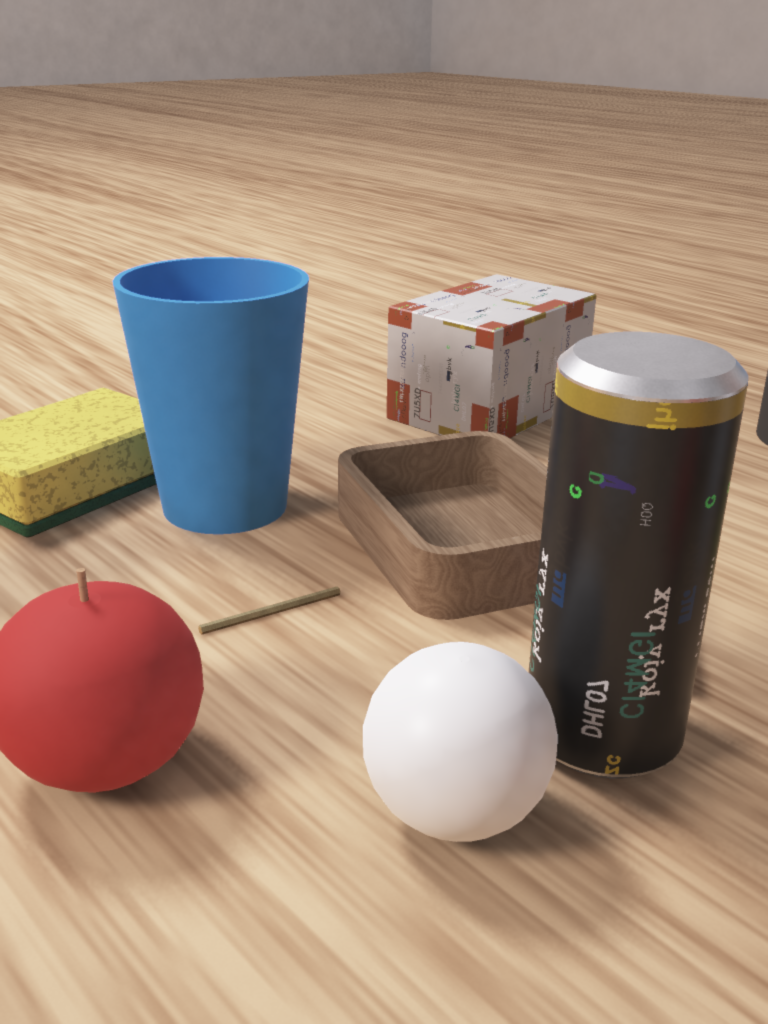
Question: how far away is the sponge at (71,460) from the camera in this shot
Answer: Roughly 18.8 inches.

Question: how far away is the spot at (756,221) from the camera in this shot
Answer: Roughly 47.9 inches.

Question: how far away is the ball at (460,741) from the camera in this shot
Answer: Roughly 10.8 inches.

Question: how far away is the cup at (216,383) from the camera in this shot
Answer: Roughly 17.2 inches.

